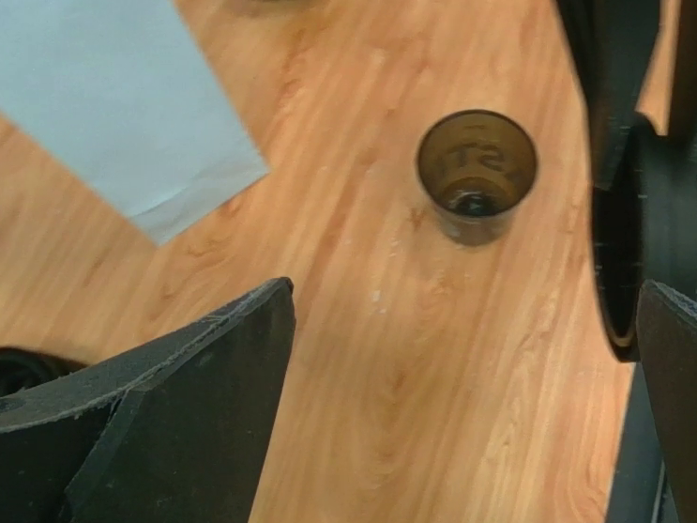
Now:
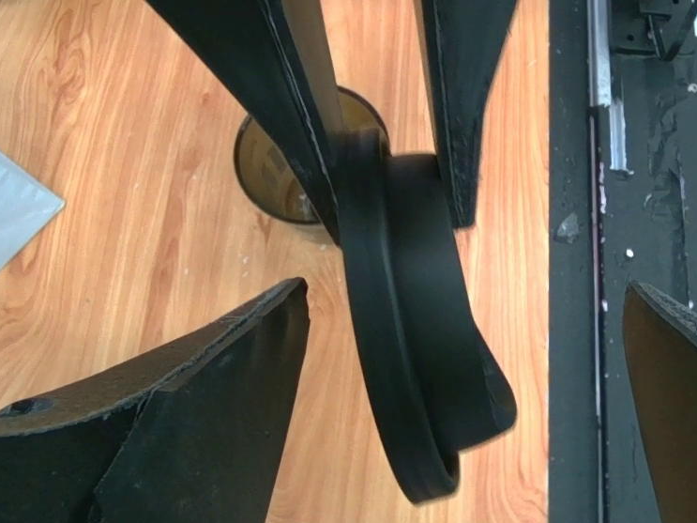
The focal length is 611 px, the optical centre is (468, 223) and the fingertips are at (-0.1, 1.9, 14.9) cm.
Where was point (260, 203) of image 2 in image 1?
[431, 192]
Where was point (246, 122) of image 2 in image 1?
[434, 128]
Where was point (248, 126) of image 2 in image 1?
[435, 130]
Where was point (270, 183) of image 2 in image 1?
[440, 178]
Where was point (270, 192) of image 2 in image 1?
[436, 185]
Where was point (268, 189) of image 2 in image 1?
[436, 182]
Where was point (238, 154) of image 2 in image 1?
[422, 151]
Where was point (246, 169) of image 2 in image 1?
[425, 163]
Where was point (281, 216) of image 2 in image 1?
[445, 207]
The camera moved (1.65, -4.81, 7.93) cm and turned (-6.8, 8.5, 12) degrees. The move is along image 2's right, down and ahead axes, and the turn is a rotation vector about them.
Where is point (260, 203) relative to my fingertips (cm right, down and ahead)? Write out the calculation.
Same point in image 1: (431, 192)
Lens distortion: small
Without the rotation = (431, 192) rotated by (6.8, -8.5, -12) degrees = (324, 136)
Parallax in y = 136 − 203 = -67 px
Pixels from centre = 136 − 223 = -87 px
Depth = (focal length × move down − pixels from centre × move ahead) ÷ parallax = (611 × (-4.81) − (-87) × 7.93) ÷ (-67) = (-2938.91 − (-689.91)) ÷ (-67) = -2249 ÷ (-67) = 33.6 cm
Right of the camera = (x − centre x) × depth ÷ focal length = (260 − 468) × 33.6 ÷ 611 = -11.4 cm
Down from the camera = (y − centre y) × depth ÷ focal length = (203 − 223) × 33.6 ÷ 611 = -1.1 cm
Offset = (right, down, depth) − fingertips = (-11.4, -1.1, 33.6) − (-0.1, 1.9, 14.9) = (-11.3, -3.0, 18.7) cm
Between the fingers? no
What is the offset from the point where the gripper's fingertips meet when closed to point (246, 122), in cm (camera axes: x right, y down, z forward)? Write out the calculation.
Same point in image 1: (434, 128)
Lens distortion: small
Without the rotation = (434, 128) rotated by (6.8, -8.5, -12) degrees = (312, 69)
Parallax in x = 312 − 246 = 66 px
Pixels from centre = 312 − 468 = -156 px
Depth = (focal length × move right − pixels from centre × move ahead) ÷ parallax = (611 × 1.65 − (-156) × 7.93) ÷ 66 = (1008.15 − (-1237.08)) ÷ 66 = 2245.23 ÷ 66 = 34.0 cm
Right of the camera = (x − centre x) × depth ÷ focal length = (246 − 468) × 34.0 ÷ 611 = -12.4 cm
Down from the camera = (y − centre y) × depth ÷ focal length = (122 − 223) × 34.0 ÷ 611 = -5.6 cm
Offset = (right, down, depth) − fingertips = (-12.4, -5.6, 34.0) − (-0.1, 1.9, 14.9) = (-12.3, -7.5, 19.1) cm
Between the fingers? no
